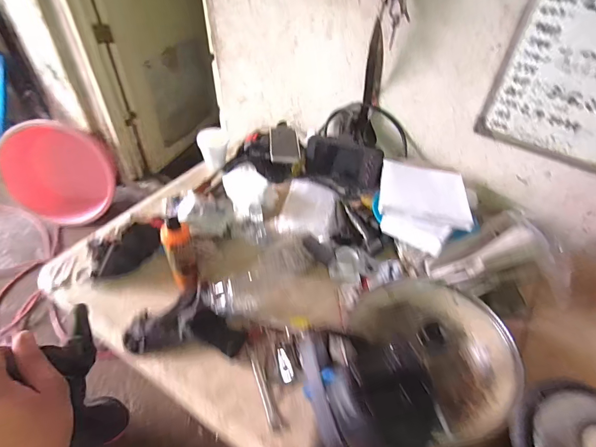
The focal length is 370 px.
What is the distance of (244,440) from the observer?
0.590 meters

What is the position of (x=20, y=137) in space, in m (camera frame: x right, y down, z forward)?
(-1.267, -0.393, 1.789)

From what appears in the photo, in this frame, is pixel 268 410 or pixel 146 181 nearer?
pixel 268 410

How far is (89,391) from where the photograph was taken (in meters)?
1.378

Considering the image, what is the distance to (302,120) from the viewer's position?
117.0 cm

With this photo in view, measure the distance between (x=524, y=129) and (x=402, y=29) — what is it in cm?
35.0

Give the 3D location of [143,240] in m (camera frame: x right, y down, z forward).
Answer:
(-0.328, 0.036, 0.819)

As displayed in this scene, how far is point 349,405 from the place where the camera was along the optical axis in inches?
13.78

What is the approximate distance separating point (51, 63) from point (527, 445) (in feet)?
7.277

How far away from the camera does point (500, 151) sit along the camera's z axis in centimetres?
86.1

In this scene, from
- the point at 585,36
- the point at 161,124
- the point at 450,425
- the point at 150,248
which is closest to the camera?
the point at 450,425

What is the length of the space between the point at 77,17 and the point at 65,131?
1.650 ft

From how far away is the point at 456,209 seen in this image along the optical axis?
2.594ft

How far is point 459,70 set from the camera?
2.681ft

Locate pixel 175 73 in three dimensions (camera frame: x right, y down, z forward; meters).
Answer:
(-0.671, -0.827, 2.104)

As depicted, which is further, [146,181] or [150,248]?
[146,181]

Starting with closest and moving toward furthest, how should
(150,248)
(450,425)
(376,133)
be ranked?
(450,425) → (150,248) → (376,133)

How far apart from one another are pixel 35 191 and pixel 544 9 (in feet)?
7.461

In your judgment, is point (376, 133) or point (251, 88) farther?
point (251, 88)

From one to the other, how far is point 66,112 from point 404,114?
1792mm

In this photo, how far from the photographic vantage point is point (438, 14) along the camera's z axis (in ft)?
2.543

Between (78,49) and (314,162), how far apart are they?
1289mm

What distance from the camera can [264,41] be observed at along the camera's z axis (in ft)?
3.486
